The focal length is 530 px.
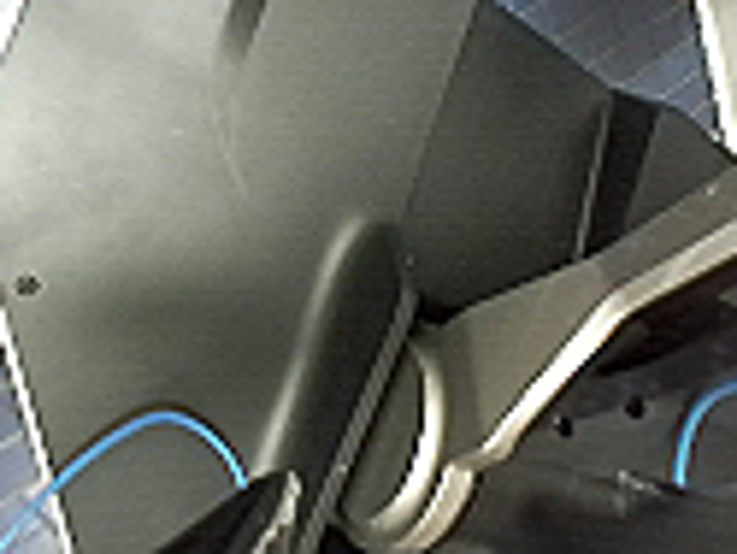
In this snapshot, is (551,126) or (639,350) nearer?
(639,350)

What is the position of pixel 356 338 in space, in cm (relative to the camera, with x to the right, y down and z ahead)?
(-0.7, 3.6, 30.2)

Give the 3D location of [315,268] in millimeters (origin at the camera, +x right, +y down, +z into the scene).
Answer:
(-31, -5, 313)

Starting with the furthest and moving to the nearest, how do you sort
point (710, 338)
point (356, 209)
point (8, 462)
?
point (8, 462), point (356, 209), point (710, 338)

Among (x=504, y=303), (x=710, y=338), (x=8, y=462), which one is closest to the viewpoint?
(x=710, y=338)

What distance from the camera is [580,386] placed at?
0.227 metres

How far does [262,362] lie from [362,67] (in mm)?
186

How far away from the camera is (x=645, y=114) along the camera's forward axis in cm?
44.7

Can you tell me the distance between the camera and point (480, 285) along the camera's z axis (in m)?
0.405

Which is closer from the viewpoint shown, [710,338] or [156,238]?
[710,338]

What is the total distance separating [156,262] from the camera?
27.7 cm

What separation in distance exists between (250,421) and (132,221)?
128mm

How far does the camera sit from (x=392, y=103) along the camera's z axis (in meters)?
0.331

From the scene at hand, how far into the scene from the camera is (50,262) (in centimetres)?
25.5

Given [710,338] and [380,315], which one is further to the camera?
[380,315]

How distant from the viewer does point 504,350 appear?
0.248 meters

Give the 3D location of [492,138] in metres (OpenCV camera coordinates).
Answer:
(0.096, -0.107, 0.413)

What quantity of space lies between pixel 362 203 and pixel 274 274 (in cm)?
7.0

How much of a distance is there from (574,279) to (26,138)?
26.6 centimetres

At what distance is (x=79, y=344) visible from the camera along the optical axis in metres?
0.261

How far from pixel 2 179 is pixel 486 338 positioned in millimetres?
243

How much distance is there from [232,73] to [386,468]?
8.98 inches

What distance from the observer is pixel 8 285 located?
248 mm
